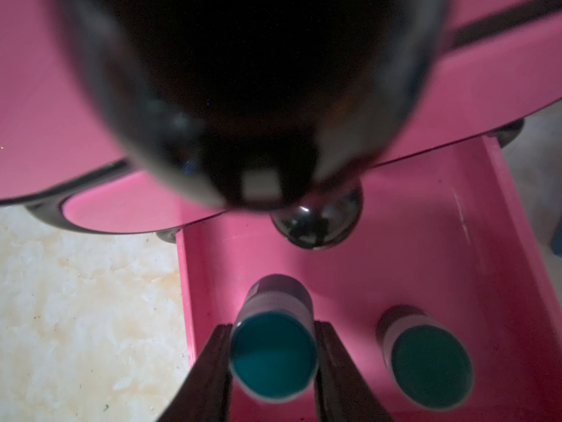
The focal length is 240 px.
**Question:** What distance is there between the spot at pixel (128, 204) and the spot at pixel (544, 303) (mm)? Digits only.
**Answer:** 171

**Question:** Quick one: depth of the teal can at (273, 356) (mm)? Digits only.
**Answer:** 79

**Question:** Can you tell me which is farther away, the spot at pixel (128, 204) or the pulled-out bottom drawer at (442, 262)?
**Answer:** pulled-out bottom drawer at (442, 262)

